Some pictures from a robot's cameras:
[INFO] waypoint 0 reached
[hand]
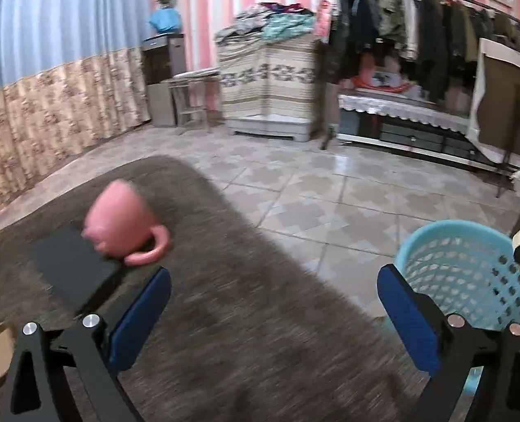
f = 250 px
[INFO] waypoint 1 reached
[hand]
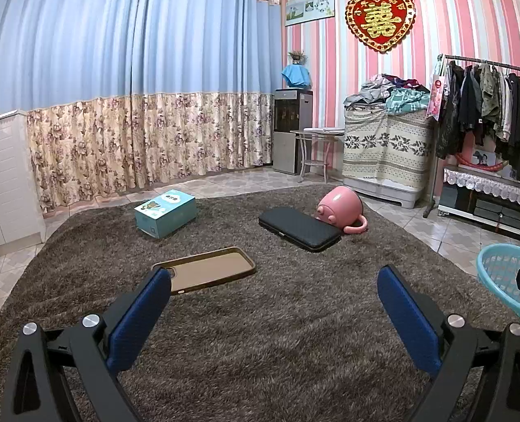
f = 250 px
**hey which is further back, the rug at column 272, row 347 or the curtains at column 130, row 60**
curtains

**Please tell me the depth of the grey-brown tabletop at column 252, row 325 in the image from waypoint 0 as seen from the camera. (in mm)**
190

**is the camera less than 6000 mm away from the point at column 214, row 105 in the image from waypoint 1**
Yes.

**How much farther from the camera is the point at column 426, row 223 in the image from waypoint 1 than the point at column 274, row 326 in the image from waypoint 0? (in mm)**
1402

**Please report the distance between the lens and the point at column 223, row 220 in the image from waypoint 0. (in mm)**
300

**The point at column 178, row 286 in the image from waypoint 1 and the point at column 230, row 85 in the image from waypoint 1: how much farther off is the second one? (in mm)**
2262

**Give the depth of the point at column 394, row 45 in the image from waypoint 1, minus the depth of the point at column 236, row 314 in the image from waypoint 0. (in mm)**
1664

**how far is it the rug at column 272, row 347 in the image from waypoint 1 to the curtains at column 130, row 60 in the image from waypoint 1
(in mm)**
2498

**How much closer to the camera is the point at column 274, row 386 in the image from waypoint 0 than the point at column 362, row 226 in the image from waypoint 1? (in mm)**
310

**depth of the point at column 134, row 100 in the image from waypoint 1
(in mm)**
1975

